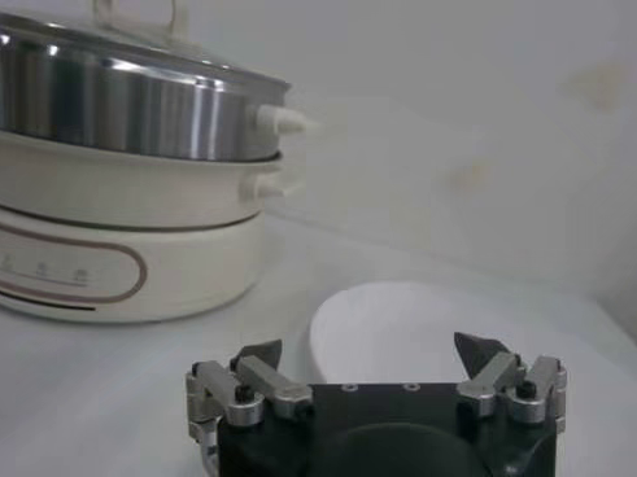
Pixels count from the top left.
Query: In this picture, how far from the camera is the surface at (112, 166)? Use m. Leave out the unit.
Result: 0.312
Query: In this picture, how far from the camera is the surface at (274, 325)? Use m. Leave out the unit.
Result: 0.425
Query: In this picture, how far from the camera is the surface at (353, 275)? Use m. Leave out the unit.
Result: 0.575
